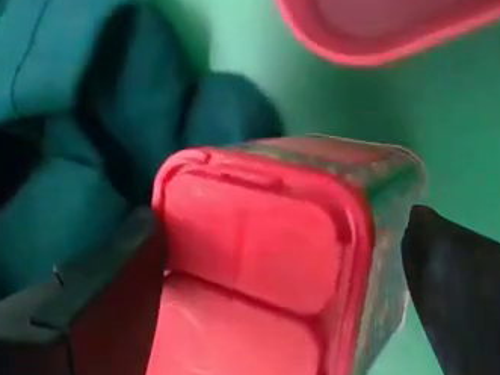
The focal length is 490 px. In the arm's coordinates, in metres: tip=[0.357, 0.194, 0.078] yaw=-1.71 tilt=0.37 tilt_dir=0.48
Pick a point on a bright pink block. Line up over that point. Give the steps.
Bright pink block: pixel (256, 272)
Spot straight below the gripper: (282, 233)
Offset right in the picture ≈ -0.003 m
Offset up in the picture ≈ -0.003 m
Picture right, in the arm's axes = (cos(yaw), sin(yaw)) = (cos(-1.71), sin(-1.71)) = (-0.139, -0.990)
Picture up, in the arm's axes = (-sin(yaw), cos(yaw)) = (0.990, -0.139)
Move = offset right * picture right + offset up * picture up = -0.003 * (-0.139, -0.990) + (-0.003) * (0.990, -0.139) = (-0.003, 0.003) m
New position = tip + move = (0.357, 0.194) + (-0.003, 0.003) = (0.354, 0.197) m
Length of the move = sqrt((-0.003)^2 + 0.003^2) = 0.004 m
Lined up before moving (within 0.02 m)? 0.004 < 0.02, so yes
